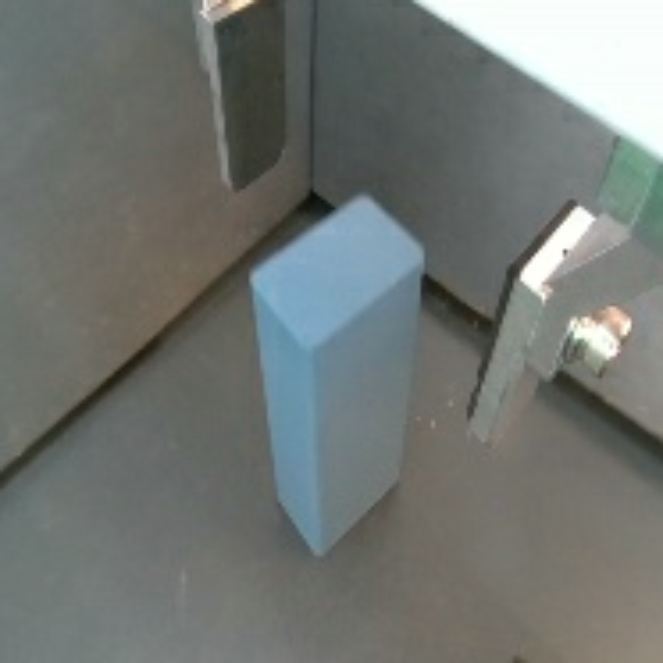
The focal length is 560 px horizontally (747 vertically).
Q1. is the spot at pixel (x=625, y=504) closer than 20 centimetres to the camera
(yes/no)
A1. No

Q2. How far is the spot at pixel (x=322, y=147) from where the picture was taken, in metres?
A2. 0.351 metres

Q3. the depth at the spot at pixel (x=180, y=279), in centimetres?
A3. 30.0 centimetres

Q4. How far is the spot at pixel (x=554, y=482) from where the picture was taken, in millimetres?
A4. 252 millimetres

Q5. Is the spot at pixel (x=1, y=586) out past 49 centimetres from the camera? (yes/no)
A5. No

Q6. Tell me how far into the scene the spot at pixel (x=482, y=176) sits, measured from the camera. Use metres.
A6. 0.300 metres

